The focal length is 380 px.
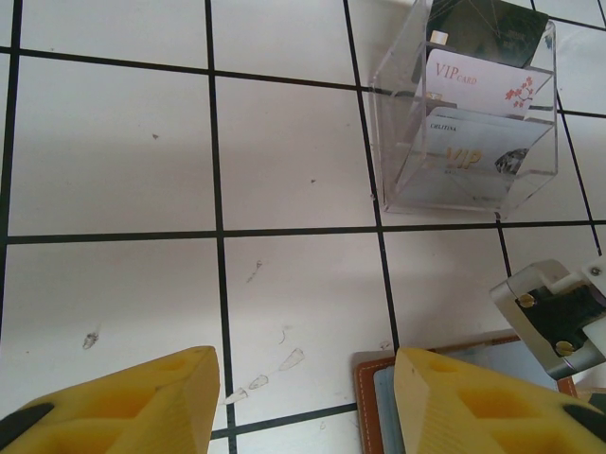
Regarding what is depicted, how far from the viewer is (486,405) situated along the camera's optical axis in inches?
2.73

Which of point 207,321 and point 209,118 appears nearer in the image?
point 207,321

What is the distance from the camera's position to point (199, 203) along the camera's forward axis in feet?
0.67

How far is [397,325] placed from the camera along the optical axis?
0.23 meters

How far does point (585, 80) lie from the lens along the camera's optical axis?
0.35 metres

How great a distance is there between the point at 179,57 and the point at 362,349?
203 mm

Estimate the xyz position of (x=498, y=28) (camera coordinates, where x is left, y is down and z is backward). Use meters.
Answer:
(-0.123, -0.125, -0.230)

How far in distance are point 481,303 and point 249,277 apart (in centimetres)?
15.8

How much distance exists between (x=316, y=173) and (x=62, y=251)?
14.3 centimetres

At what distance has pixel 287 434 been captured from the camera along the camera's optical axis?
7.56 inches

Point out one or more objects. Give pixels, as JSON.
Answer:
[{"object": "clear tray", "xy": [464, 123]}]

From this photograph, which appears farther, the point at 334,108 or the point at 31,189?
the point at 334,108

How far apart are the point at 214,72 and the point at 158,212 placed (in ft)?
0.31

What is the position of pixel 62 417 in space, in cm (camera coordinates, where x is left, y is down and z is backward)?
(3.9, 3.1, -6.0)

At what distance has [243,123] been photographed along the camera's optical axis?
0.738 feet

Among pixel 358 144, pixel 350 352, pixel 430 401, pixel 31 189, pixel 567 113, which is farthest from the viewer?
pixel 567 113

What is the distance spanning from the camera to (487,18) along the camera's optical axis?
22.6 cm

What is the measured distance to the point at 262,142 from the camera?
0.742 ft
